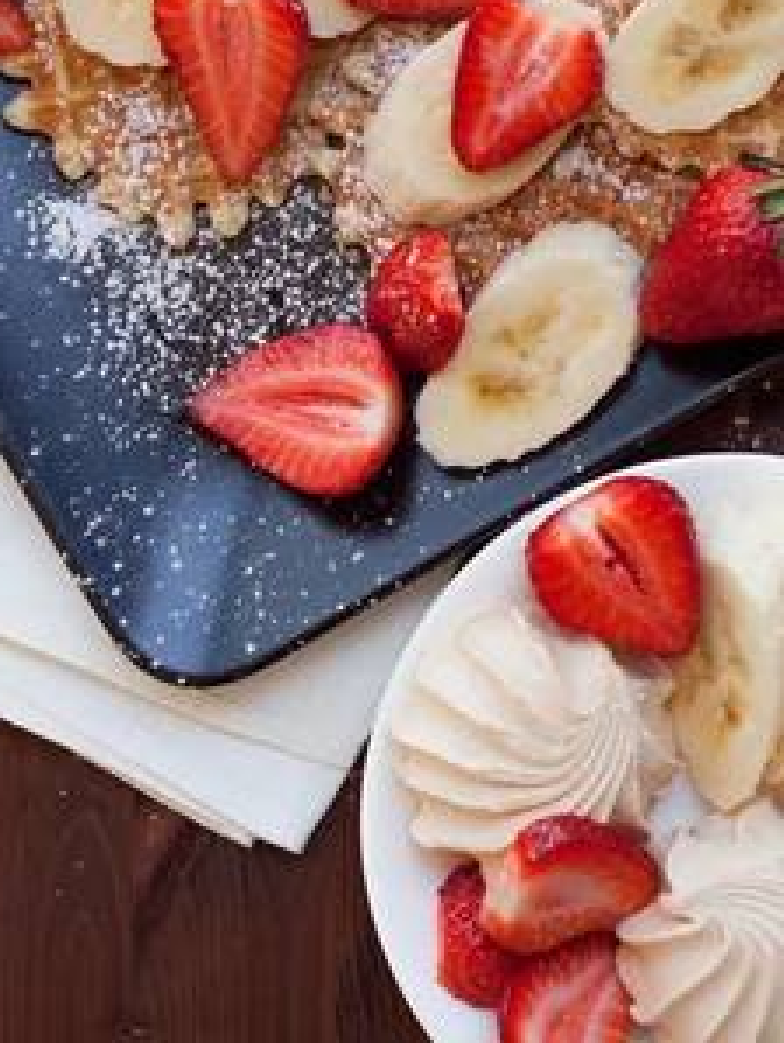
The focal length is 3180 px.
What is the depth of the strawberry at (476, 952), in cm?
60.8
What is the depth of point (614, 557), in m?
0.599
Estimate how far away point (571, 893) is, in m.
0.595
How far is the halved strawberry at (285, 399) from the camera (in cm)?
62.4
